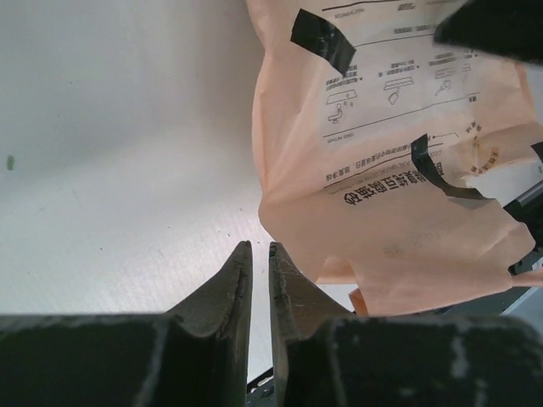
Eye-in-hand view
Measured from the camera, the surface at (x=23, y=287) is 21.0 centimetres away.
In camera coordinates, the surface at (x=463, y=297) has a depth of 20.7 centimetres.
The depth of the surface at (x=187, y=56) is 22.9 centimetres.
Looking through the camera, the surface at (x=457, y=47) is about 24.7 centimetres away.
